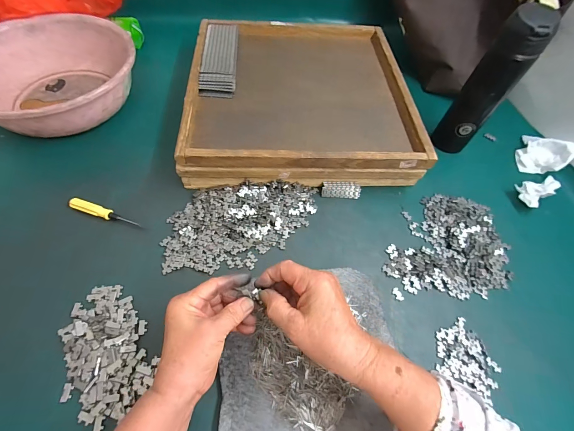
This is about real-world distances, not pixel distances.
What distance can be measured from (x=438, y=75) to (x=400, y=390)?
64.9 centimetres

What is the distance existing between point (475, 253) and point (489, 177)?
0.200 meters

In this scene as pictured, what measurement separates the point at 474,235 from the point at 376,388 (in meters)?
0.314

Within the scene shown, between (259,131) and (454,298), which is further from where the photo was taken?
(259,131)

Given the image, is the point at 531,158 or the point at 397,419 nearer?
the point at 397,419

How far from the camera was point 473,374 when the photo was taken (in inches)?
14.35

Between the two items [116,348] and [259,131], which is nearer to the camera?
[116,348]

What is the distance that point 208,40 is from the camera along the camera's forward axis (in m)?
0.577

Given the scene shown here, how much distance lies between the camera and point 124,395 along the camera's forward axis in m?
0.321

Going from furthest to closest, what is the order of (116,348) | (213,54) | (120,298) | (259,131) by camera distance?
(213,54) → (259,131) → (120,298) → (116,348)

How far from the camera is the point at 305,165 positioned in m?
0.441

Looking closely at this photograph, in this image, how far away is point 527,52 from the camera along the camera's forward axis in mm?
414

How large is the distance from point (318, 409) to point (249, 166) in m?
0.321

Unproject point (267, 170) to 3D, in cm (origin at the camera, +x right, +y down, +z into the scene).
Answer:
(-3.1, -7.0, 44.7)

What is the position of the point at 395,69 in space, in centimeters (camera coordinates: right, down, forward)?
(21.2, -28.7, 56.9)

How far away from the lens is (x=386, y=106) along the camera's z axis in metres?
0.541

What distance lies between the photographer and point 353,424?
32.7 centimetres

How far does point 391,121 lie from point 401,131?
29 millimetres

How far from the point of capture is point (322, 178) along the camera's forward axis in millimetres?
482

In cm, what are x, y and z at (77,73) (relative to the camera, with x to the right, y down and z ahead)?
(-45.7, -31.1, 61.0)

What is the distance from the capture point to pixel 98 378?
32.7cm

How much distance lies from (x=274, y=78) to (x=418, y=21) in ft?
1.165

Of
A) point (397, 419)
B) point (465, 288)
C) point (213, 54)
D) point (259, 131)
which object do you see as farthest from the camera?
point (213, 54)
